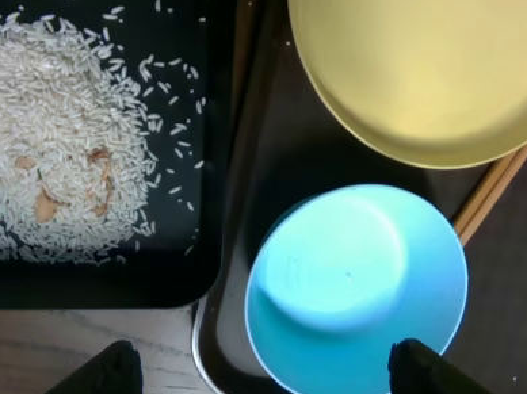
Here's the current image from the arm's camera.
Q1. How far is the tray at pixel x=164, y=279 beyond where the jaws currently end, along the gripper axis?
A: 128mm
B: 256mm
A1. A

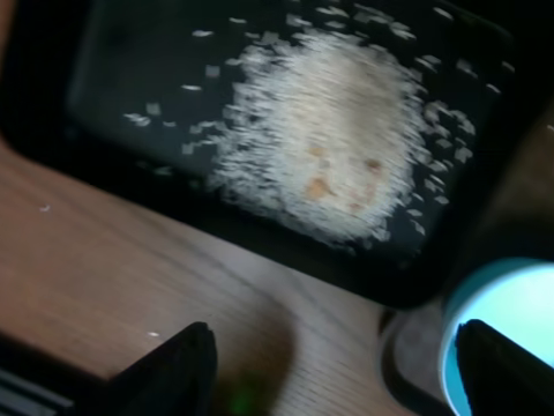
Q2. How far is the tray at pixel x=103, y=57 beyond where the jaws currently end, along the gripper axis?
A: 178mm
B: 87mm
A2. A

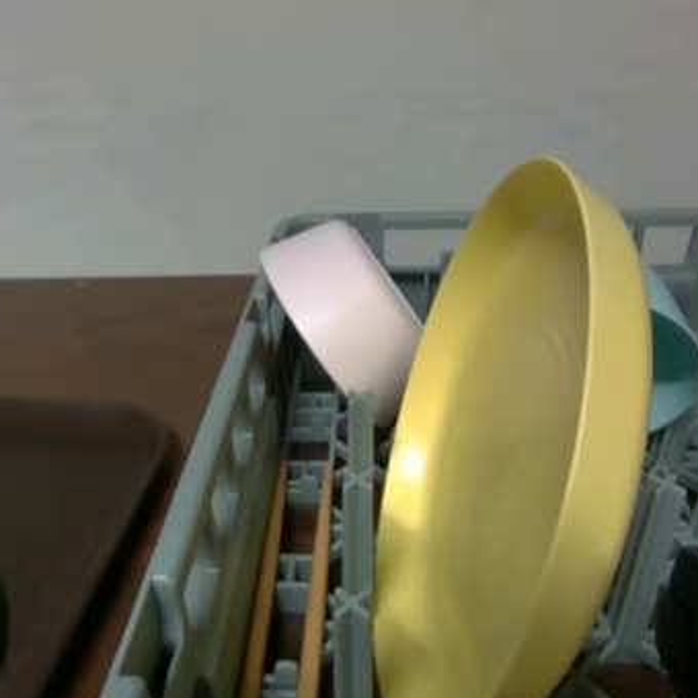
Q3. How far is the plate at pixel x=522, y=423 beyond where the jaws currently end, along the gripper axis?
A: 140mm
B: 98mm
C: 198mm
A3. A

